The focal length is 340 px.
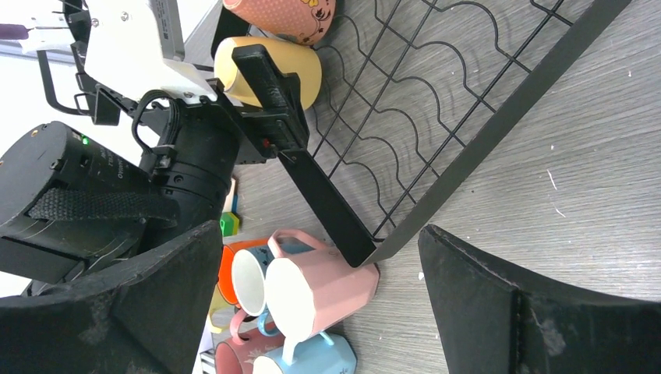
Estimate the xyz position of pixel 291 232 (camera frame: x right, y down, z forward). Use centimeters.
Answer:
(-4.1, 4.9, 39.7)

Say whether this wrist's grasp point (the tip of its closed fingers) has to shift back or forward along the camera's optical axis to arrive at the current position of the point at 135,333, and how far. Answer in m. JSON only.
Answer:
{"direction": "back", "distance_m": 0.068}

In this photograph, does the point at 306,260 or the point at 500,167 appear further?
the point at 306,260

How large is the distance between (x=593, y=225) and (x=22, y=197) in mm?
337

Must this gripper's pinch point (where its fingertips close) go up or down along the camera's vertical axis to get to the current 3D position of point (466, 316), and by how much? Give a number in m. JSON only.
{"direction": "down", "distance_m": 0.020}

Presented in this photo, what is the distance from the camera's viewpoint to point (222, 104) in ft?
0.745

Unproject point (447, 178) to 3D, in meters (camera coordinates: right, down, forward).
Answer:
(0.092, -0.009, 0.258)

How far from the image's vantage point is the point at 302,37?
384 mm

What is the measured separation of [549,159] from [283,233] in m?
0.268

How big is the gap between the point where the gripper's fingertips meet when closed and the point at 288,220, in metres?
0.372

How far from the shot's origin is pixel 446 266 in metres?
0.117

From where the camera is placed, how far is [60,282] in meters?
0.178

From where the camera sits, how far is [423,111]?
0.333 meters

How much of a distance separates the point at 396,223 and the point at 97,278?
30.0 centimetres

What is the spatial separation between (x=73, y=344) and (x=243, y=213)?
56.3 cm

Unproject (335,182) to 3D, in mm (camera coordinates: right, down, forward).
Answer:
(11, -10, 417)

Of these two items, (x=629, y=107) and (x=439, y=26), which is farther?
(x=439, y=26)

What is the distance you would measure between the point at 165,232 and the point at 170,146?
0.185ft

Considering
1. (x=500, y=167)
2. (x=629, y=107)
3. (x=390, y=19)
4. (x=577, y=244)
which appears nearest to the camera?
(x=629, y=107)

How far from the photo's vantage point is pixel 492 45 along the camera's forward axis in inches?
11.11

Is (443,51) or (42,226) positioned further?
(443,51)

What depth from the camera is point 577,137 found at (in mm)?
244

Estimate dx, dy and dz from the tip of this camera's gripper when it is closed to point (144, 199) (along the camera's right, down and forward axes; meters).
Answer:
(-0.095, -0.013, 0.031)

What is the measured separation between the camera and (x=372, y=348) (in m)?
0.410

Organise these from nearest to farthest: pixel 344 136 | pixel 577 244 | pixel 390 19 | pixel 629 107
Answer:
pixel 629 107 → pixel 577 244 → pixel 390 19 → pixel 344 136

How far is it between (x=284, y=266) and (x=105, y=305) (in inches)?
10.67

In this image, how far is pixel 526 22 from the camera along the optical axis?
0.262m
